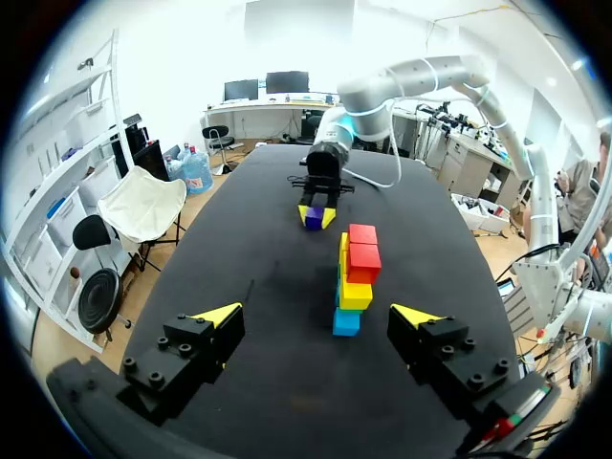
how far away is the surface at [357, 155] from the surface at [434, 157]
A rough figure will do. ~209 centimeters
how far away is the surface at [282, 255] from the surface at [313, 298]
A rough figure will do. ~10 centimeters
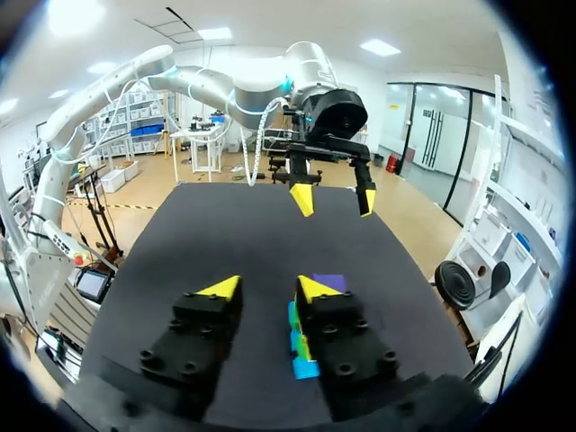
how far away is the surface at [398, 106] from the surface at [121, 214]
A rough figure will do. ~571 centimeters
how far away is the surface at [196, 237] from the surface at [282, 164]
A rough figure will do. ~271 centimeters
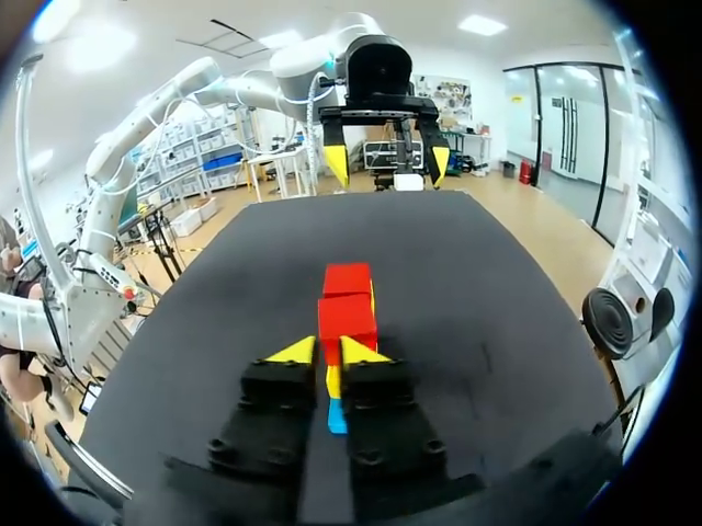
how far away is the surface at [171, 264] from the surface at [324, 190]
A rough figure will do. ~226 centimeters
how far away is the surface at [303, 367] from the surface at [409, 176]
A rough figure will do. ~257 centimeters
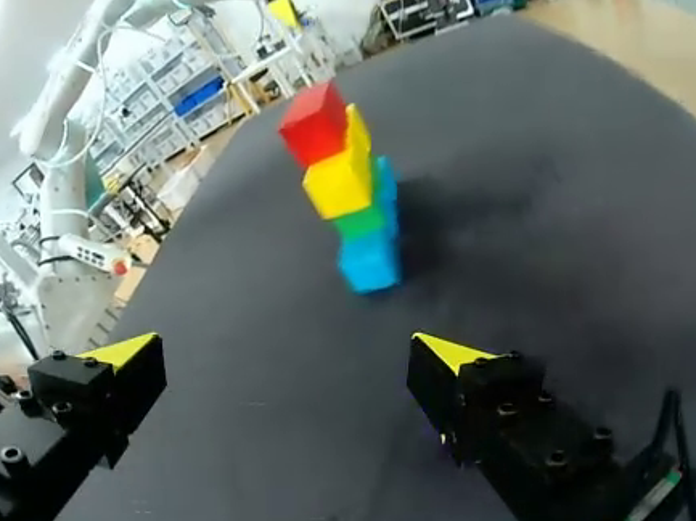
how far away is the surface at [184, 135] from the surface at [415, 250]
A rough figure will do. ~484 centimeters
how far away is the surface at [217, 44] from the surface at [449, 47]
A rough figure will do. ~435 centimeters
